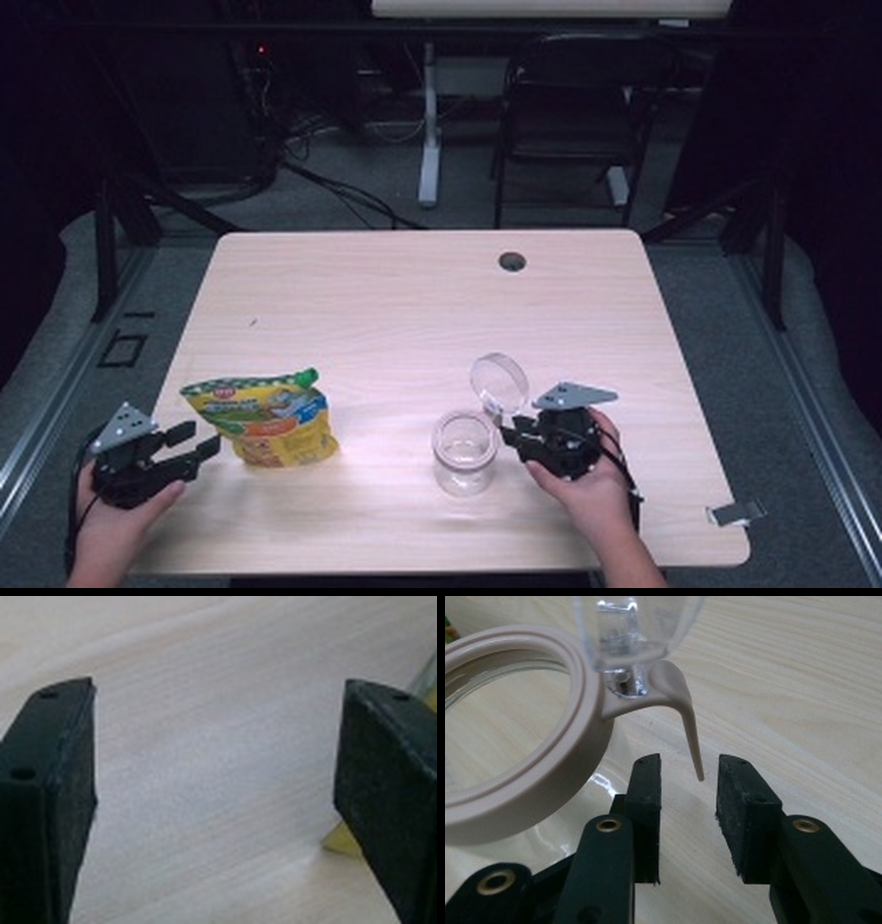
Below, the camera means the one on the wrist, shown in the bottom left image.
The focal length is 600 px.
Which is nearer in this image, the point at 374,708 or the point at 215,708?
the point at 374,708

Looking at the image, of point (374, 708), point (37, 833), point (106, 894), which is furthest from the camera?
point (106, 894)

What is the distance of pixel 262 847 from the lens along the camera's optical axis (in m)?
0.157

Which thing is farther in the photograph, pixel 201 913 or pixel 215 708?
pixel 215 708

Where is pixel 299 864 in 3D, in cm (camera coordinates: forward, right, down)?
(15.6, 2.0, 2.6)

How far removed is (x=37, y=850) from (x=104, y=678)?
10.6 centimetres

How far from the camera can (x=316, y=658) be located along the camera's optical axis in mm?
193

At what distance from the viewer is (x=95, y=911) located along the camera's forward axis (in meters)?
0.142

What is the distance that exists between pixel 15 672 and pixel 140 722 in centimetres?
4.1

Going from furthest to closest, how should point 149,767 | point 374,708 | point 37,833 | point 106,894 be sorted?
1. point 149,767
2. point 106,894
3. point 374,708
4. point 37,833

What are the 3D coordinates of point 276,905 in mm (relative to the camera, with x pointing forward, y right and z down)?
(149, 14, 35)

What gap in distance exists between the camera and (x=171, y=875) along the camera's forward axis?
0.149 meters

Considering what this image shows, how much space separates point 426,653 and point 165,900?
0.395ft

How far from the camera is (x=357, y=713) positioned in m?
0.104

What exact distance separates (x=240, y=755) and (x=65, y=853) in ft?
0.300

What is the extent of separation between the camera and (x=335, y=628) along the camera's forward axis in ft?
0.663

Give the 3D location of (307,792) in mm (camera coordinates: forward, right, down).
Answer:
(168, 24, 9)

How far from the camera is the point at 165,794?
16.1 centimetres

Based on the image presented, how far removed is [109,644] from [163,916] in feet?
0.282

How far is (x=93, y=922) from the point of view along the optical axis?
0.141 m

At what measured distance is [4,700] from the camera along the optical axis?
0.168m

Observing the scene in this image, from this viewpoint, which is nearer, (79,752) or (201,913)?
(79,752)

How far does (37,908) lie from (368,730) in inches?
2.28
